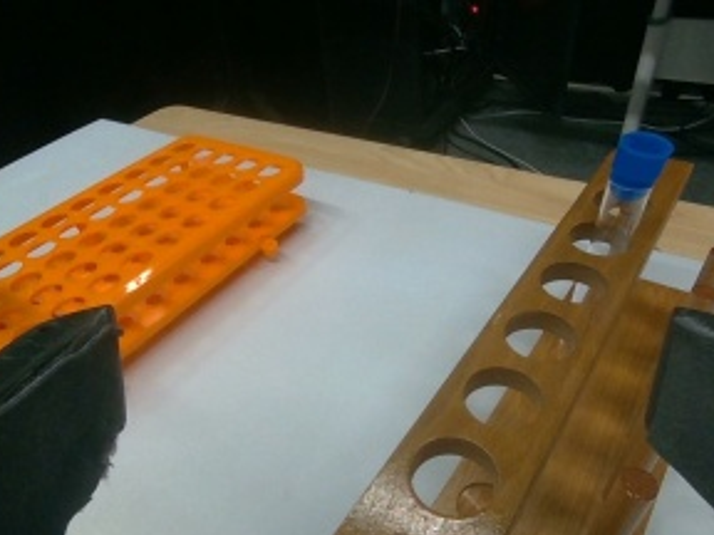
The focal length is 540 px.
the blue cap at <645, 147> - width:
1.5 centimeters.
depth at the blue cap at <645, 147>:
17.7 centimeters.
